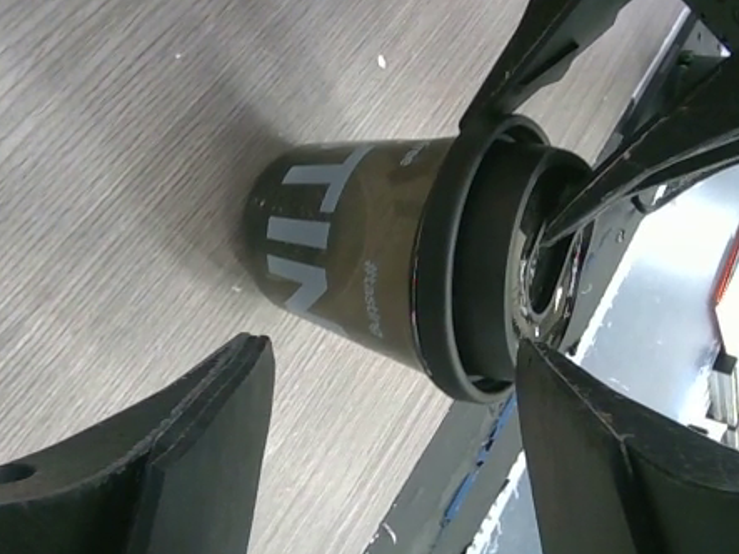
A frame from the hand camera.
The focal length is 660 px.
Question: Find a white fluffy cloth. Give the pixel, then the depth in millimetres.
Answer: Not found

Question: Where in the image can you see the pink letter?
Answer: Not in the image

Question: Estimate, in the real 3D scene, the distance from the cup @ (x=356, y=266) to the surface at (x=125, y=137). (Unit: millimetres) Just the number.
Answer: 83

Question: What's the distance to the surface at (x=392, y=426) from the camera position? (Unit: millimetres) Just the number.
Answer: 346

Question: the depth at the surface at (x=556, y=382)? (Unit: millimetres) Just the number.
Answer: 110

